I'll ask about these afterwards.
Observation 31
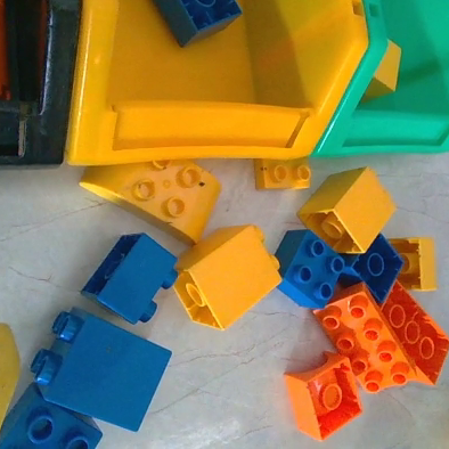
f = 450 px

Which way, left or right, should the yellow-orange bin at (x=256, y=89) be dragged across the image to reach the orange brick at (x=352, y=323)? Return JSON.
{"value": "right"}

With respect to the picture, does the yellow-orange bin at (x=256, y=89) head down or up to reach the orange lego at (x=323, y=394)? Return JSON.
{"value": "down"}

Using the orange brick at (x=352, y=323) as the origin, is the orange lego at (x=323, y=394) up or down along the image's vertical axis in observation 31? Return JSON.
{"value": "down"}

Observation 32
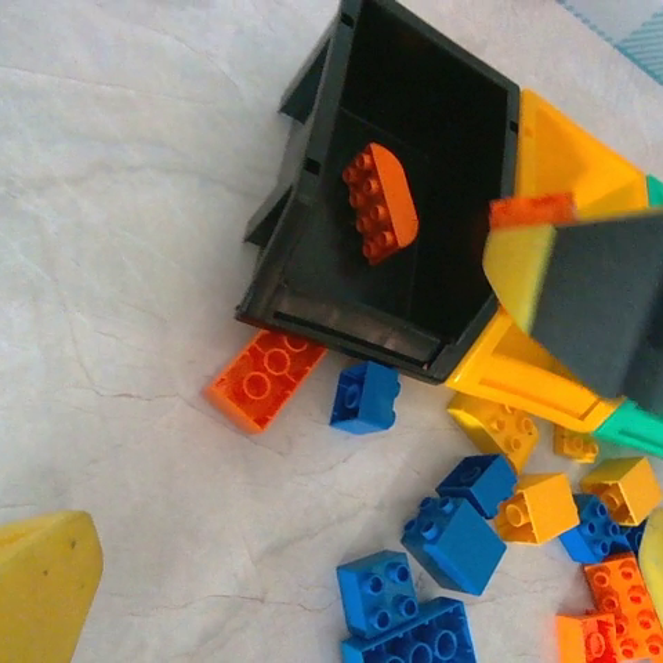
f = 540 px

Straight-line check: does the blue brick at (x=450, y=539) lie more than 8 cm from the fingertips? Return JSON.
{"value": true}

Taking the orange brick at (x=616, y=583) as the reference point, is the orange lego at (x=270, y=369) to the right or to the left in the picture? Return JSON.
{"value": "left"}

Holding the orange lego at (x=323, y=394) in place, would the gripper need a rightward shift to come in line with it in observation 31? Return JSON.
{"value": true}

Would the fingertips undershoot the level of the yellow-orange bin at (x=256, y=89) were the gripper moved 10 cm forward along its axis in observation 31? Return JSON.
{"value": true}

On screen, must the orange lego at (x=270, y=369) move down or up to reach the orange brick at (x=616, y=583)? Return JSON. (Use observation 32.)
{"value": "down"}

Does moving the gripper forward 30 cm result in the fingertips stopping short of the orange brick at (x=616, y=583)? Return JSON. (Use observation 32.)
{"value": false}

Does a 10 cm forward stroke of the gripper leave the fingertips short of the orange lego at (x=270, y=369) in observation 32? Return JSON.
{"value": true}

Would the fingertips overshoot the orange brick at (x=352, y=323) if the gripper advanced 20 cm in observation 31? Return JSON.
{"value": true}

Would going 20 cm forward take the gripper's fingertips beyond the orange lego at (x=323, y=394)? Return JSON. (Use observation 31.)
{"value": true}

